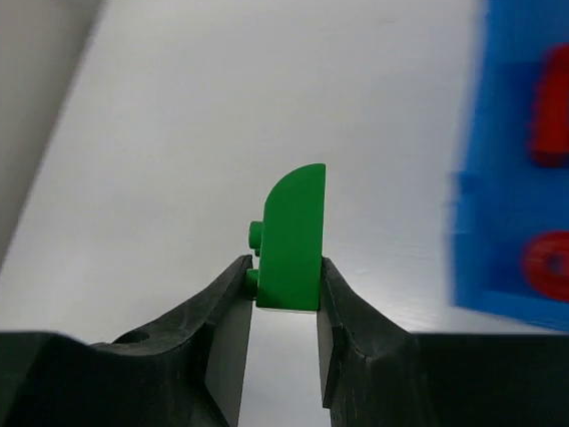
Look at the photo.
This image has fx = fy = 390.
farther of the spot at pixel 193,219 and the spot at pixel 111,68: the spot at pixel 111,68
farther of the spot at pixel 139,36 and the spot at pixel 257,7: the spot at pixel 139,36
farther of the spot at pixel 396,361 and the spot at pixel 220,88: the spot at pixel 220,88
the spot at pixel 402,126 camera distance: 36cm
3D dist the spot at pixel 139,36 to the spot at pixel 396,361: 69cm
